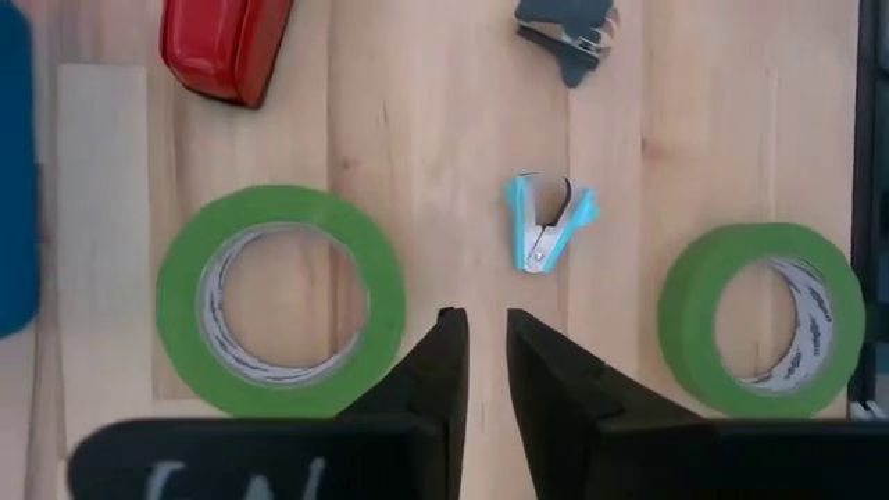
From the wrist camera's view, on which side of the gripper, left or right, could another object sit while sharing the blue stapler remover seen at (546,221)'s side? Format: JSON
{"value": "right"}

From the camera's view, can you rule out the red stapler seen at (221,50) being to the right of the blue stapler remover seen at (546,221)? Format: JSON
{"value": "yes"}

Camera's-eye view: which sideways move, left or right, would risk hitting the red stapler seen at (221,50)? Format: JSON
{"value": "left"}

